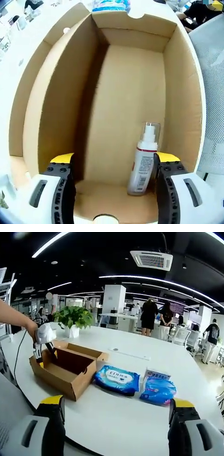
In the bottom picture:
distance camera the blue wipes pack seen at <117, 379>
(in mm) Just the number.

365

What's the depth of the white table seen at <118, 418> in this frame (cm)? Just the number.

23.6

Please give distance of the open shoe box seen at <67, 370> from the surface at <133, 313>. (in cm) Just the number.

564.5

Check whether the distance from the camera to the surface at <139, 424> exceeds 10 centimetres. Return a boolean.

True

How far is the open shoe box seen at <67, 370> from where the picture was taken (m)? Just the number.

0.437

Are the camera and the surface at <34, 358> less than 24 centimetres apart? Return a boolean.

False

